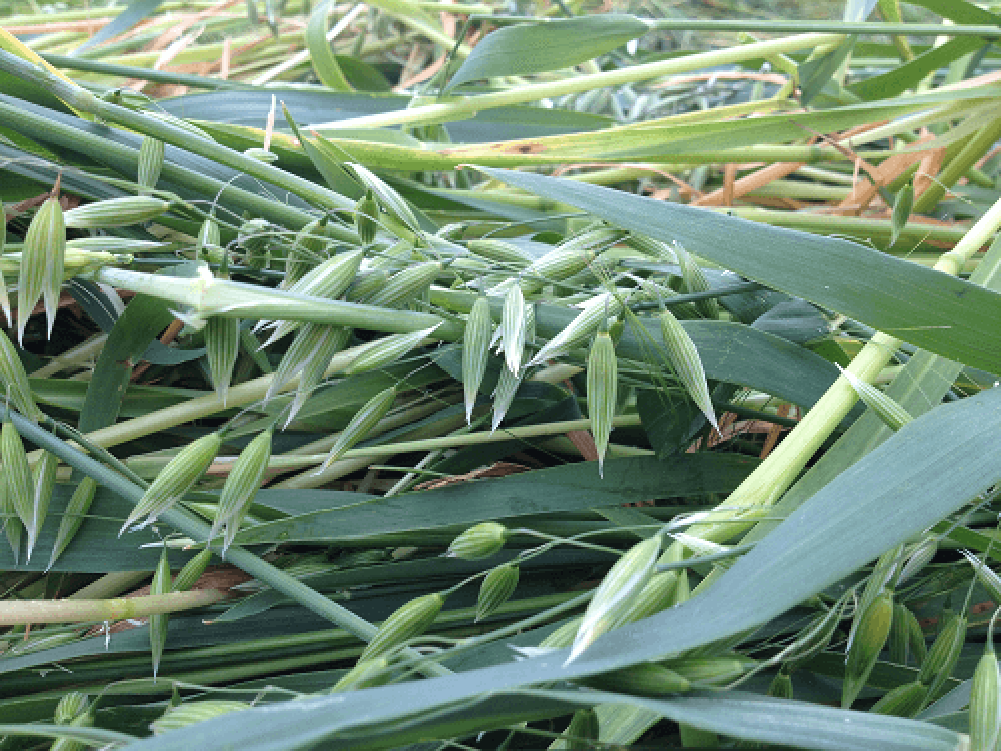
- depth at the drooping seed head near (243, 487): 0.18 m.
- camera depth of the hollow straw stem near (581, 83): 0.31 m.
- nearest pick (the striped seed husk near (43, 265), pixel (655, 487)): The striped seed husk near (43, 265).
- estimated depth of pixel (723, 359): 0.20 m.
